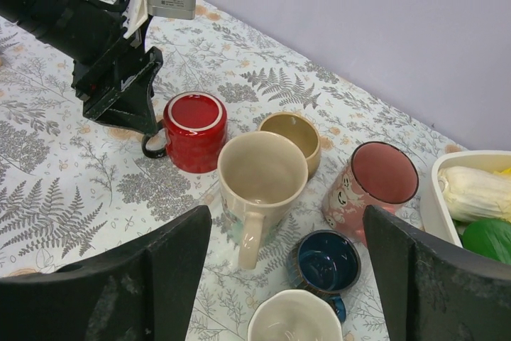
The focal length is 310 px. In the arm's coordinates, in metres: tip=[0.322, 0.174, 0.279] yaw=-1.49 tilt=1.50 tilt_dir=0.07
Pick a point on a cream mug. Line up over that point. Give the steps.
Cream mug: at (261, 170)
Where the gripper would land: (249, 319)
Offset right in the image ≈ -0.003 m
Offset up in the image ≈ 0.147 m
Image right, in the arm's axes = (cos(yaw), sin(yaw)) = (cos(-1.49), sin(-1.49)) = (0.081, -0.997)
Image up, in the arm's axes = (-sin(yaw), cos(yaw)) = (0.997, 0.081)
Move = offset right × image right + offset up × image up = -0.003 × (0.081, -0.997) + 0.147 × (0.997, 0.081) = (0.146, 0.015) m
Target = tip + move = (0.322, 0.174) + (0.146, 0.015) = (0.468, 0.189) m
Length of the move = √(0.146² + 0.015²) = 0.147 m
Lined up to begin with (within 0.02 m)? 0.147 ≥ 0.02, so no
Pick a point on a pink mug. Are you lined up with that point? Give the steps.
Pink mug: at (378, 174)
Where the gripper would land: (249, 319)
Offset right in the image ≈ 0.143 m
Offset up in the image ≈ 0.153 m
Image right, in the arm's axes = (cos(yaw), sin(yaw)) = (cos(-1.49), sin(-1.49)) = (0.081, -0.997)
Image up, in the arm's axes = (-sin(yaw), cos(yaw)) = (0.997, 0.081)
Move = offset right × image right + offset up × image up = 0.143 × (0.081, -0.997) + 0.153 × (0.997, 0.081) = (0.164, -0.130) m
Target = tip + move = (0.322, 0.174) + (0.164, -0.130) = (0.486, 0.044) m
Length of the move = √(0.164² + (-0.130)²) = 0.209 m
Lined up (within 0.02 m)? 0.209 ≥ 0.02, so no
